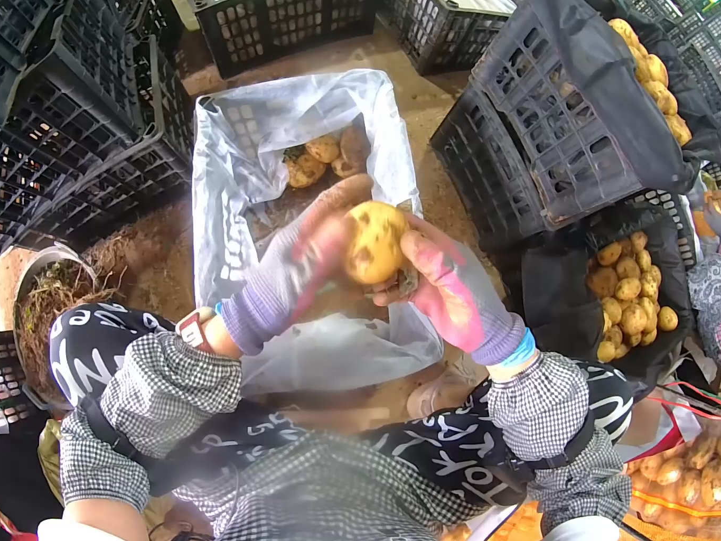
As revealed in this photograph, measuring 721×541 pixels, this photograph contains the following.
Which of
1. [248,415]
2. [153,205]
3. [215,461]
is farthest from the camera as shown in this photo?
[153,205]

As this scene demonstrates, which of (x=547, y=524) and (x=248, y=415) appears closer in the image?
(x=547, y=524)

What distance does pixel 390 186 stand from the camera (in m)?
0.530

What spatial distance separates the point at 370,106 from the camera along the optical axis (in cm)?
54.4

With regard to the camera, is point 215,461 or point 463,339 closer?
point 463,339

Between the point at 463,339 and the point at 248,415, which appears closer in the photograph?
the point at 463,339

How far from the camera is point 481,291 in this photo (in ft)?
0.853

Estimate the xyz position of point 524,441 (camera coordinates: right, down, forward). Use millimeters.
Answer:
(163, 163, 256)

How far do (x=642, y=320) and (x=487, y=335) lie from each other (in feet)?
2.187

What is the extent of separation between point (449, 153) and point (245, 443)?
0.777m

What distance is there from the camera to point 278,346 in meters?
0.521

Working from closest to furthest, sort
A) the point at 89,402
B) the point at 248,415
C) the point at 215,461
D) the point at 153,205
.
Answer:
the point at 89,402 → the point at 215,461 → the point at 248,415 → the point at 153,205

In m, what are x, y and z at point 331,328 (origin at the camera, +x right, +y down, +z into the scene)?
(-0.054, 0.106, 0.593)

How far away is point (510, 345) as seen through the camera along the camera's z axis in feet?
0.841

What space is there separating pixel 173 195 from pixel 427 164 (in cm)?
66.5

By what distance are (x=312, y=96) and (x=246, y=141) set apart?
20.5cm

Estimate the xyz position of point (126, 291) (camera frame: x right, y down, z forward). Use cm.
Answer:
(-62.1, 4.4, 70.2)

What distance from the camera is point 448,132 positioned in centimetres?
74.1

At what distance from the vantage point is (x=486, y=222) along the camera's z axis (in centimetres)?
73.7

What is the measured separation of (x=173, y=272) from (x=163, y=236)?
0.340ft

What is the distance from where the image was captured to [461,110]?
649mm

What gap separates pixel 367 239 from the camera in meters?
0.240

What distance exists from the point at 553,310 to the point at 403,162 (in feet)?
1.258
